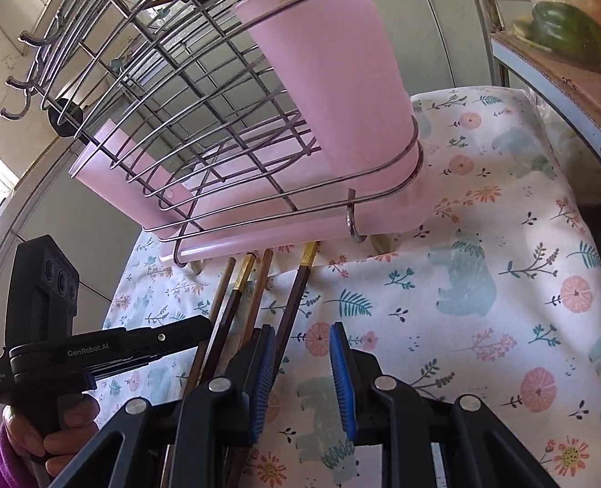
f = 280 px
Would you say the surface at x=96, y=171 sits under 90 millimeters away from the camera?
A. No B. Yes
A
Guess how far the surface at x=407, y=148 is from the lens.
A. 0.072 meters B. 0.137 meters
B
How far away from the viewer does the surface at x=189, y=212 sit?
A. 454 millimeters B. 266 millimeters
B
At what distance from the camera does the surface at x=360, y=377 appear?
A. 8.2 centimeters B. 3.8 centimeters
A
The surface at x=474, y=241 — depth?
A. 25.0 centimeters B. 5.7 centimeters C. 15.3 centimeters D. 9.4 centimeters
C
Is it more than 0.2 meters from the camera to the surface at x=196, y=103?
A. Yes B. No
B
